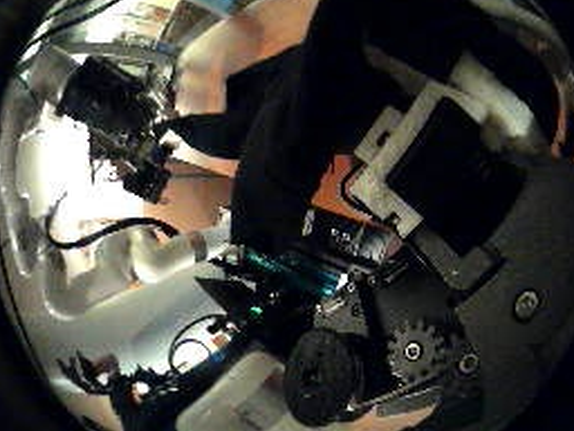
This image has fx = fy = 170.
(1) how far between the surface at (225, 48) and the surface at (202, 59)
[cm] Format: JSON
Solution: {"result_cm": 17.7}
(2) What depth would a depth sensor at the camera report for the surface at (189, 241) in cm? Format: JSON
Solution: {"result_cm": 43.8}
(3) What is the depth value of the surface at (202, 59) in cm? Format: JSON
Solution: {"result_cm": 48.2}
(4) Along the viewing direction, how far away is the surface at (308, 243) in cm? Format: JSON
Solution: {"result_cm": 42.9}
